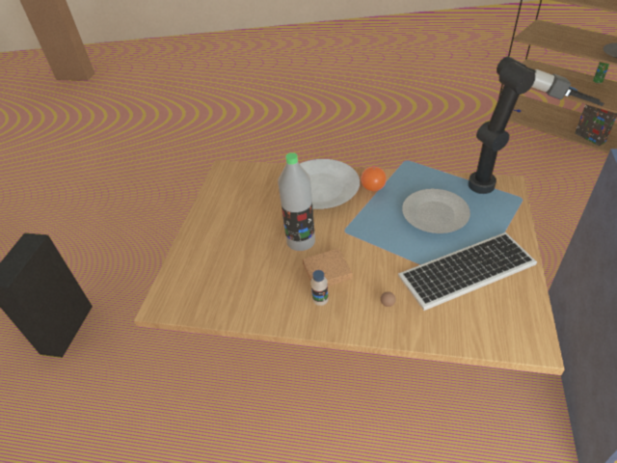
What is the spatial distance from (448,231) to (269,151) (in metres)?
1.675

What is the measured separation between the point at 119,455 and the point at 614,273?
169.7 cm

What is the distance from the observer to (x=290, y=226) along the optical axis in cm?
139.2

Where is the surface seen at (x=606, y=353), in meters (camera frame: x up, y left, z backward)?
(-0.357, -0.874, -1.443)

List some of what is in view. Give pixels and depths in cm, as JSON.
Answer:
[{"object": "keyboard", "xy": [466, 270], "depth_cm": 134.0}, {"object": "plate", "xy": [331, 182], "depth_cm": 166.6}, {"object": "bottle", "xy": [297, 204], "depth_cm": 132.9}]

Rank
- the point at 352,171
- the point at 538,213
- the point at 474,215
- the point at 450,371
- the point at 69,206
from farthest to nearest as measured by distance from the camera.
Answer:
the point at 69,206 > the point at 538,213 > the point at 450,371 > the point at 352,171 > the point at 474,215

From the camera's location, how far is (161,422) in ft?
5.832

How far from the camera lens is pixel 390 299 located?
1.266 meters

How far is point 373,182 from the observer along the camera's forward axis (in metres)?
1.575

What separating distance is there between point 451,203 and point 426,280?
13.35 inches

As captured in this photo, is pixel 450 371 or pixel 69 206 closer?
pixel 450 371

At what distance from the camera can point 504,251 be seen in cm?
138.0

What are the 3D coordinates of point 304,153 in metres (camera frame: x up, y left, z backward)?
(0.454, 0.025, -2.885)

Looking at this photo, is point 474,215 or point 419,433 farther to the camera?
point 419,433

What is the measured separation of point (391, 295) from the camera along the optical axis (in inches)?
50.04

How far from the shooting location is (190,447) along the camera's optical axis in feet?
5.598

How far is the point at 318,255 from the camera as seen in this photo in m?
1.405

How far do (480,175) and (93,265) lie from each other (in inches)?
70.76
